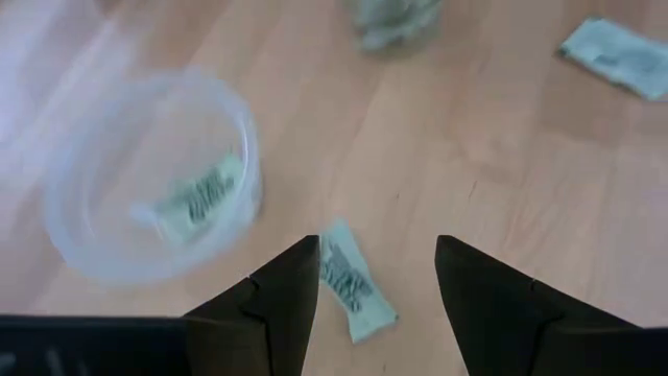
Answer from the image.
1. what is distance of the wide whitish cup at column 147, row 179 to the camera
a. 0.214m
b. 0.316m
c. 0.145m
a. 0.214m
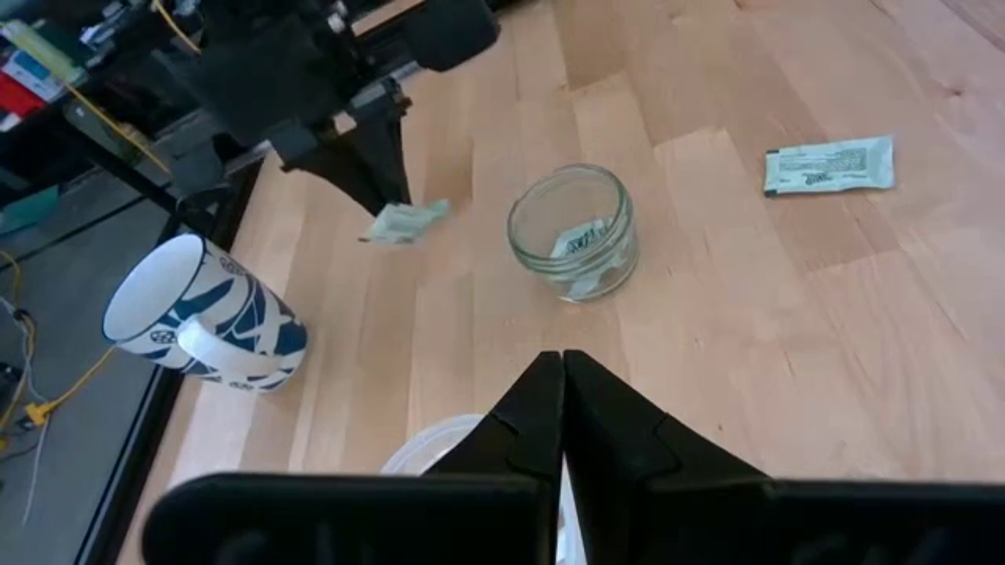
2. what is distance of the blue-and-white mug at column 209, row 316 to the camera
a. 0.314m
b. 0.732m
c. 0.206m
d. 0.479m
a. 0.314m
